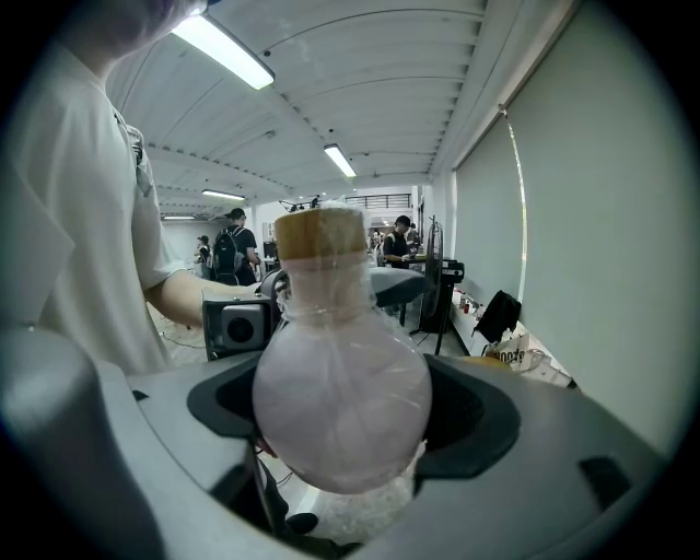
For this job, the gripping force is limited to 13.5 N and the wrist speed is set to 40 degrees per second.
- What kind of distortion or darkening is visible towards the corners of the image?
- The image has a wide-angle, fisheye-like distortion, and its corners fade to black.
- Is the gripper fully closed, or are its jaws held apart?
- The gripper is not fully closed, as its jaws are held apart on either side of an object.
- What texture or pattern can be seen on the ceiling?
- The ceiling is pale and panelled, with visible ribs or seams running across it.
- How far is the spot at (202, 220) located from the cork stopper at pixel (319, 234)? (Unit: centimeters)
- 752.4 cm.
- Estimate the camera's range to the cork stopper at pixel (319, 234). (Unit: centimeters)
- 7.2 cm.
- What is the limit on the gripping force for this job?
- The gripping force is limited to 13.5 N.
